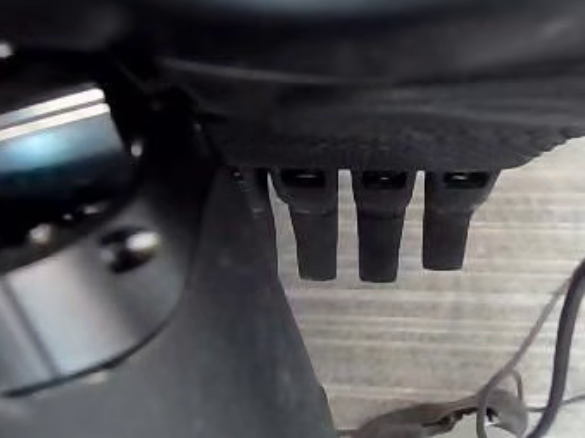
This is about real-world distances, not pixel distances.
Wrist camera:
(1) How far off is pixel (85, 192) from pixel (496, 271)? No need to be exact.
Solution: 60 centimeters
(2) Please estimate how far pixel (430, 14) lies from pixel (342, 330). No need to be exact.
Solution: 59 centimeters
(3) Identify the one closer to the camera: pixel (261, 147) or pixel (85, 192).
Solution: Pixel (85, 192)
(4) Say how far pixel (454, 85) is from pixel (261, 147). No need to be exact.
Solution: 3 centimeters
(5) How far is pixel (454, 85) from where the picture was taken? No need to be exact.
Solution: 6 centimeters
